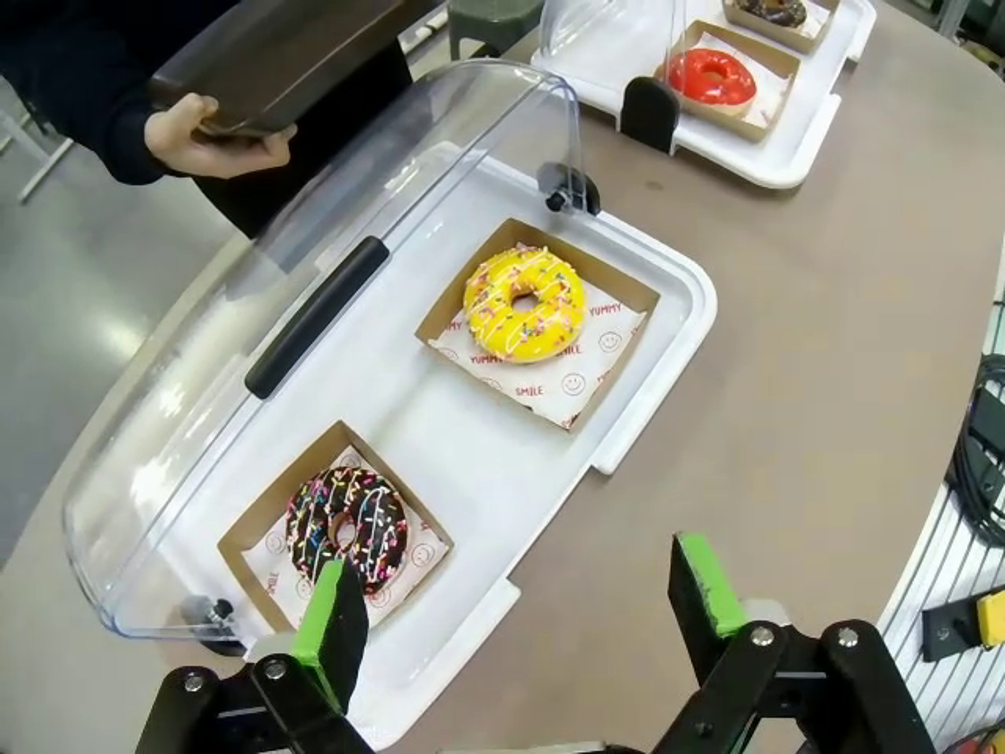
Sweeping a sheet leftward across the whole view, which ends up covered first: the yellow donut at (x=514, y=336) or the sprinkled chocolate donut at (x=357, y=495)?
The yellow donut.
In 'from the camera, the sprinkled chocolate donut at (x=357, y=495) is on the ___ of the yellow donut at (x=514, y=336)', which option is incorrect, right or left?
Right.
